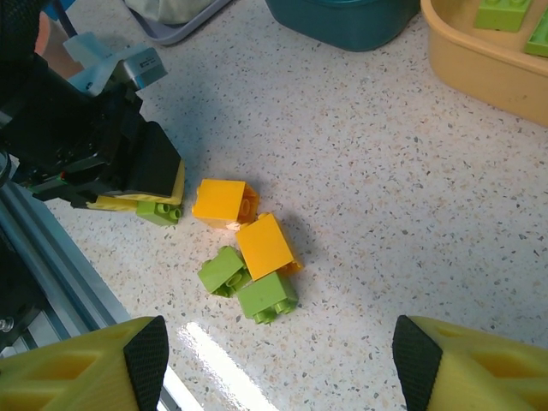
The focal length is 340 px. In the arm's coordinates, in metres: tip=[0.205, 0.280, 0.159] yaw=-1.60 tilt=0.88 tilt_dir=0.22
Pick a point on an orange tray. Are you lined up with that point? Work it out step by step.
Orange tray: at (482, 63)
Spot straight below the gripper: (344, 340)
Offset right in the picture ≈ 0.105 m
Offset up in the picture ≈ 0.159 m
Picture right, in the arm's axes = (cos(yaw), sin(yaw)) = (cos(-1.60), sin(-1.60)) = (-0.029, -1.000)
Picture up, in the arm's axes = (-sin(yaw), cos(yaw)) = (1.000, -0.029)
Move = offset right × picture right + offset up × picture up = 0.105 × (-0.029, -1.000) + 0.159 × (1.000, -0.029) = (0.156, -0.110) m
Target = tip + move = (0.205, 0.280) + (0.156, -0.110) = (0.361, 0.170) m
Length of the move = √(0.156² + (-0.110)²) = 0.191 m
Lined up (within 0.02 m)? 0.191 ≥ 0.02, so no
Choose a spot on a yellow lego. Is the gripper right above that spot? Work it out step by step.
Yellow lego: at (267, 253)
Spot straight below the gripper: (344, 340)
Offset right in the picture ≈ -0.043 m
Offset up in the picture ≈ 0.056 m
Picture right, in the arm's axes = (cos(yaw), sin(yaw)) = (cos(-1.60), sin(-1.60)) = (-0.029, -1.000)
Picture up, in the arm's axes = (-sin(yaw), cos(yaw)) = (1.000, -0.029)
Move = offset right × picture right + offset up × picture up = -0.043 × (-0.029, -1.000) + 0.056 × (1.000, -0.029) = (0.057, 0.041) m
Target = tip + move = (0.205, 0.280) + (0.057, 0.041) = (0.262, 0.321) m
Length of the move = √(0.057² + 0.041²) = 0.070 m
Lined up (within 0.02 m)? 0.070 ≥ 0.02, so no
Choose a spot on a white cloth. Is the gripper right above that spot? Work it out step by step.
White cloth: at (175, 16)
Spot straight below the gripper: (344, 340)
Offset right in the picture ≈ -0.152 m
Offset up in the picture ≈ 0.330 m
Picture right, in the arm's axes = (cos(yaw), sin(yaw)) = (cos(-1.60), sin(-1.60)) = (-0.029, -1.000)
Picture up, in the arm's axes = (-sin(yaw), cos(yaw)) = (1.000, -0.029)
Move = offset right × picture right + offset up × picture up = -0.152 × (-0.029, -1.000) + 0.330 × (1.000, -0.029) = (0.334, 0.142) m
Target = tip + move = (0.205, 0.280) + (0.334, 0.142) = (0.539, 0.422) m
Length of the move = √(0.334² + 0.142²) = 0.363 m
Lined up (within 0.02 m)? 0.363 ≥ 0.02, so no
